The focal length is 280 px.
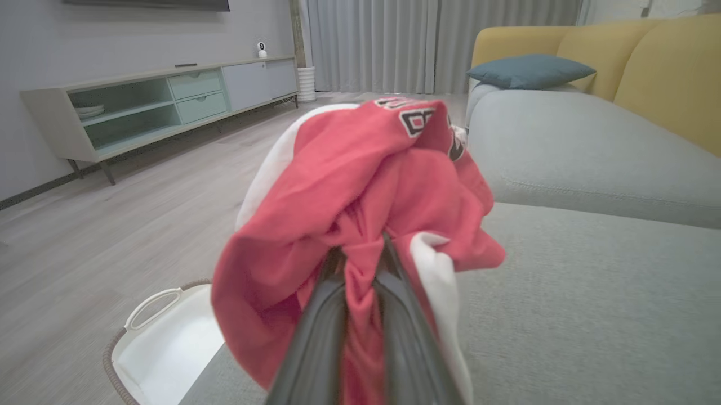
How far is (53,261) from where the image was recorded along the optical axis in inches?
36.09

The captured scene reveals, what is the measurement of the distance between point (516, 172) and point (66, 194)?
6.619ft

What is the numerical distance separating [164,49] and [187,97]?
491 millimetres

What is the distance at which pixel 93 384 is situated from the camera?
56.0 cm

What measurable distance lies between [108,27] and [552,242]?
2416 millimetres

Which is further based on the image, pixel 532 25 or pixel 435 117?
pixel 532 25

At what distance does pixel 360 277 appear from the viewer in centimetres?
7.8

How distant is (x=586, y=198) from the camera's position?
1.656ft

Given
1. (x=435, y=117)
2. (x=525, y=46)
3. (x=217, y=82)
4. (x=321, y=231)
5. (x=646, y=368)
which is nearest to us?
(x=321, y=231)

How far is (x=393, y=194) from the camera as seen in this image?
0.09 metres

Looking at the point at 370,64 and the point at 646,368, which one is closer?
the point at 646,368

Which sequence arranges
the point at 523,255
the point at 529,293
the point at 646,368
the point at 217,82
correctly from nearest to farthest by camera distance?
the point at 646,368, the point at 529,293, the point at 523,255, the point at 217,82

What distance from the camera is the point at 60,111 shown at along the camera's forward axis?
1235 mm

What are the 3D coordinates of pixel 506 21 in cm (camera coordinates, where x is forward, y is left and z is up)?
(286.8, -156.2, 208.7)

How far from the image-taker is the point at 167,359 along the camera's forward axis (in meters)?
0.53

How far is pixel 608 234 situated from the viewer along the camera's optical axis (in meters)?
0.33

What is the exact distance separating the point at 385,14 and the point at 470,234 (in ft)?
12.80

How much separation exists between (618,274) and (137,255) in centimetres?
123.2

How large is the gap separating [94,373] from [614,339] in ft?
3.02

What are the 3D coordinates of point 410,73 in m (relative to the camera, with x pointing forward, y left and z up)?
(3.418, -0.622, 1.774)

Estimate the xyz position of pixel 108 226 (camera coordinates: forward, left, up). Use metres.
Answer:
(1.093, 1.037, -0.050)

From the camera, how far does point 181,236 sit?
3.335 feet

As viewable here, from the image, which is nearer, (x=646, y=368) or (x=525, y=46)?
(x=646, y=368)
